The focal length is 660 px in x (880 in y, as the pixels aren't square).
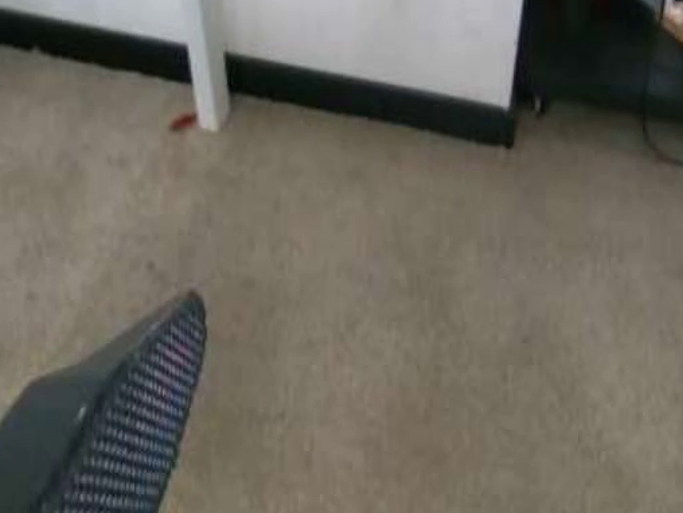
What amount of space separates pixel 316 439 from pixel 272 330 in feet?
0.407

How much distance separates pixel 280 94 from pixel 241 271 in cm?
29.0

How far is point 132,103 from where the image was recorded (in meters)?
1.002

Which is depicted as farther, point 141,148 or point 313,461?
point 141,148

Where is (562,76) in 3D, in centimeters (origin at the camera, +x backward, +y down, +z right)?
(-93.8, -20.0, 33.2)

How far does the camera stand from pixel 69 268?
795 millimetres

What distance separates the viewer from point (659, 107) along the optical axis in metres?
0.916

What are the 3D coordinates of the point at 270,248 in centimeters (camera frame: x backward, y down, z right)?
(-81.6, -0.6, -8.2)

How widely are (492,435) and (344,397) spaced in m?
0.153

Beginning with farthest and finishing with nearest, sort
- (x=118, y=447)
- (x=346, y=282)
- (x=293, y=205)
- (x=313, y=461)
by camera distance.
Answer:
(x=293, y=205)
(x=346, y=282)
(x=313, y=461)
(x=118, y=447)

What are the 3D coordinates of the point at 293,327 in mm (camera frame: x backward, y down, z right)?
(-737, 60, -49)

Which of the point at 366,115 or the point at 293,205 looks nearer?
the point at 293,205

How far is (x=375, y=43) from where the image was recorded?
3.058 ft

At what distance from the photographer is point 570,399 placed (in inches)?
26.54

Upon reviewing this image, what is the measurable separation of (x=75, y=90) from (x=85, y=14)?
0.307 feet

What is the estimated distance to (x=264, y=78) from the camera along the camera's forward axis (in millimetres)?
996

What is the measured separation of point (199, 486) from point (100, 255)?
29.0 centimetres

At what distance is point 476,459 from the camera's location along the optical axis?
0.632 metres

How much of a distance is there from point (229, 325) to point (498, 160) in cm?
43.0

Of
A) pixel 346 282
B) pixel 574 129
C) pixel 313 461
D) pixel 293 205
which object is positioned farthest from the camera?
pixel 574 129

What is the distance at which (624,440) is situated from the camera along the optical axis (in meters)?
0.643

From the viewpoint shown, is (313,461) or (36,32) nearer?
(313,461)

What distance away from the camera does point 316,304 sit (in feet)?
2.481
